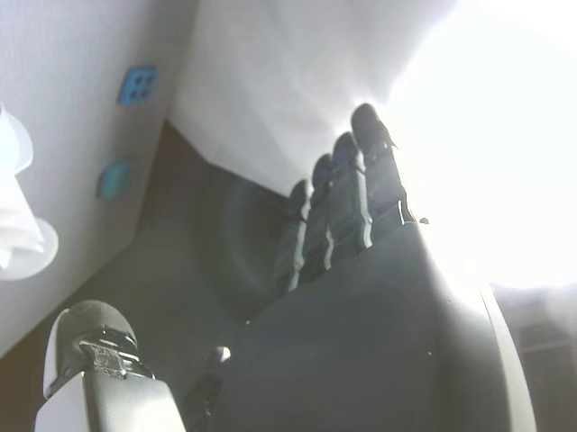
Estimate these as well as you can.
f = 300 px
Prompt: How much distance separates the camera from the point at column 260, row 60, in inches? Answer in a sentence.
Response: Looking through the camera, the point at column 260, row 60 is about 15.9 in away.

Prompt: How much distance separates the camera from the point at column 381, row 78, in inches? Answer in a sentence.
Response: Looking through the camera, the point at column 381, row 78 is about 15.5 in away.

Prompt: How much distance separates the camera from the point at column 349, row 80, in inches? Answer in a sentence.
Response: Looking through the camera, the point at column 349, row 80 is about 15.8 in away.

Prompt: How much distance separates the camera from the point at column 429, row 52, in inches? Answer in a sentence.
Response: Looking through the camera, the point at column 429, row 52 is about 14.4 in away.

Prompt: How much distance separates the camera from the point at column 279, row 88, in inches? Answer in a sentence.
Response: Looking through the camera, the point at column 279, row 88 is about 16.5 in away.

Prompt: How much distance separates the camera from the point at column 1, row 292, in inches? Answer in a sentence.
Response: Looking through the camera, the point at column 1, row 292 is about 15.2 in away.

